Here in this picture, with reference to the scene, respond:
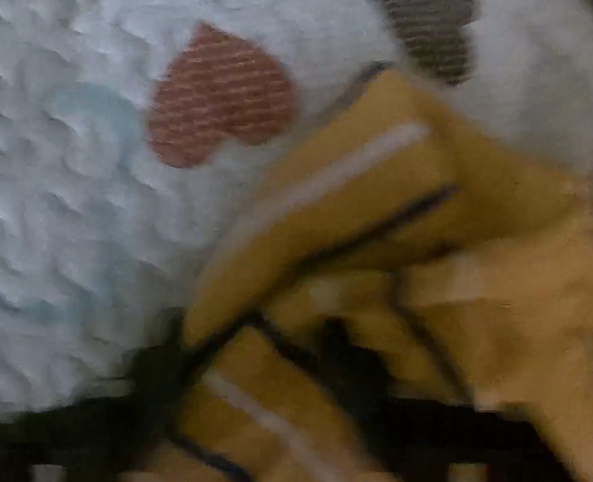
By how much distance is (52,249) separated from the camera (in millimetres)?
115

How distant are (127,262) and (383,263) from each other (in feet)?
0.28

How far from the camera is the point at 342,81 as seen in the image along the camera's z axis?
0.14m

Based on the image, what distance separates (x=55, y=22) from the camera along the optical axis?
11.1cm

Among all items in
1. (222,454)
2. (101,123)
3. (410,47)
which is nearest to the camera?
(222,454)

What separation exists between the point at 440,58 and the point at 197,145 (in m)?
0.12

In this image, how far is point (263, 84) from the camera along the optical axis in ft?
0.44

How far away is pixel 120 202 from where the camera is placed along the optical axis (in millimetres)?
121

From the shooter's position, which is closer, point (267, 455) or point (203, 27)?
point (267, 455)

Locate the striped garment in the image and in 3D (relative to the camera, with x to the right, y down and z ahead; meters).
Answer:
(382, 190), at (0.024, -0.014, 0.103)

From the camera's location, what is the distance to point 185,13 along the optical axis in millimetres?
125

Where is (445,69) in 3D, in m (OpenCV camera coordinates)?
(0.070, -0.076, 0.149)

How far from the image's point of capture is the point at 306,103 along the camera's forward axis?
13.6cm

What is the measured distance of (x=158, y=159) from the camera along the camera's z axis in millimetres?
124

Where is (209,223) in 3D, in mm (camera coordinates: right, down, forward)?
(-30, -6, 128)

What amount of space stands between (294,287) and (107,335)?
7.1cm

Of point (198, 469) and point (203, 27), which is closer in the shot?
point (198, 469)

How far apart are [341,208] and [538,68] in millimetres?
162
